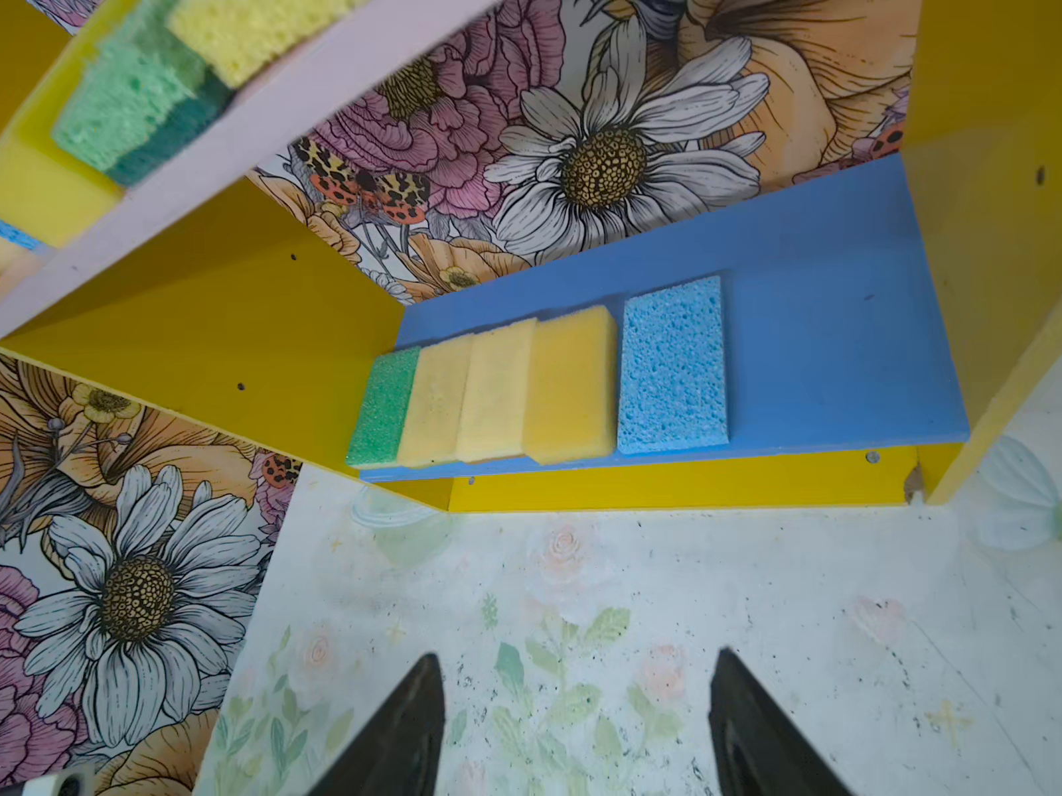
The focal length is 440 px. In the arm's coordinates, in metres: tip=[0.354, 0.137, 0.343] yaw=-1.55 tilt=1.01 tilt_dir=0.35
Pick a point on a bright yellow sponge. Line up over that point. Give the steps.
Bright yellow sponge: pixel (240, 34)
Where the gripper would land: (760, 660)
Error right in the image ~ -0.044 m
Error up in the image ~ 0.127 m
Image right, in the arm's axes = (cos(yaw), sin(yaw)) = (cos(-1.55), sin(-1.55)) = (0.021, -1.000)
Image up, in the arm's axes = (-sin(yaw), cos(yaw)) = (1.000, 0.021)
Move = error right * image right + error up * image up = -0.044 * (0.021, -1.000) + 0.127 * (1.000, 0.021) = (0.126, 0.047) m
Target = tip + move = (0.354, 0.137) + (0.126, 0.047) = (0.480, 0.184) m
Length of the move = sqrt(0.126**2 + 0.047**2) = 0.134 m
Lined up already (within 0.02 m)? 0.134 >= 0.02, so no
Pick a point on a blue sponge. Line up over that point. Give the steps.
Blue sponge: pixel (674, 335)
Where the gripper would land: (760, 660)
Error right in the image ~ -0.005 m
Error up in the image ~ 0.199 m
Image right, in the arm's axes = (cos(yaw), sin(yaw)) = (cos(-1.55), sin(-1.55)) = (0.021, -1.000)
Image up, in the arm's axes = (-sin(yaw), cos(yaw)) = (1.000, 0.021)
Move = error right * image right + error up * image up = -0.005 * (0.021, -1.000) + 0.199 * (1.000, 0.021) = (0.199, 0.009) m
Target = tip + move = (0.354, 0.137) + (0.199, 0.009) = (0.553, 0.146) m
Length of the move = sqrt(0.199**2 + 0.009**2) = 0.199 m
Lined up already (within 0.02 m)? 0.199 >= 0.02, so no
